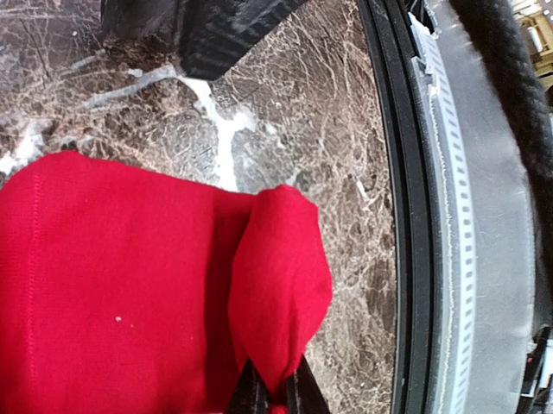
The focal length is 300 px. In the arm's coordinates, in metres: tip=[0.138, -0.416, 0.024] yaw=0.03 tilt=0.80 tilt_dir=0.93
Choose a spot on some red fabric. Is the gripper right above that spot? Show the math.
Red fabric: pixel (144, 280)
Where the gripper would land: (255, 352)
Error right in the picture ≈ -0.041 m
Error up in the picture ≈ 0.028 m
Picture right, in the arm's axes = (cos(yaw), sin(yaw)) = (cos(0.03), sin(0.03)) = (1.000, 0.030)
Picture up, in the arm's axes = (-sin(yaw), cos(yaw)) = (-0.030, 1.000)
Move = error right × picture right + error up × picture up = -0.041 × (1.000, 0.030) + 0.028 × (-0.030, 1.000) = (-0.042, 0.027) m
Goal = tip + move = (0.138, -0.416) + (-0.042, 0.027) = (0.096, -0.389) m
Distance to move = √((-0.042)² + 0.027²) = 0.050 m
Lined up (within 0.02 m)? 0.050 ≥ 0.02, so no
